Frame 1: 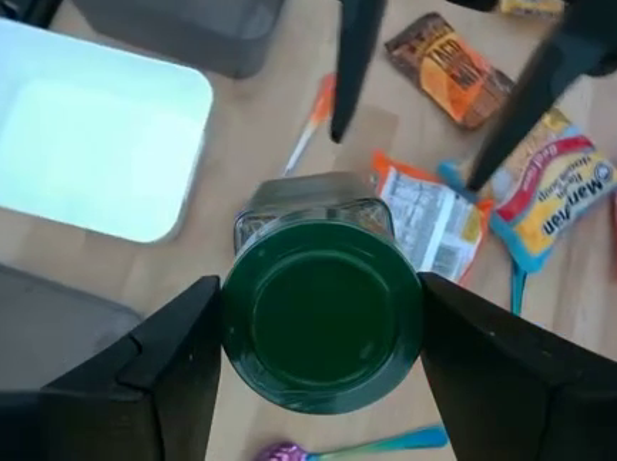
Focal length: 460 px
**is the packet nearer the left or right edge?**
Right

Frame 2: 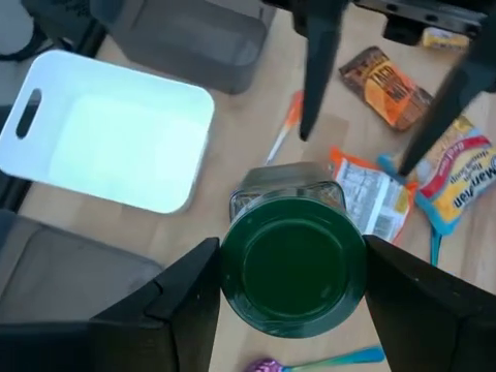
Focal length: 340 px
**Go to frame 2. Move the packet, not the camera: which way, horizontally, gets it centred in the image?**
Left

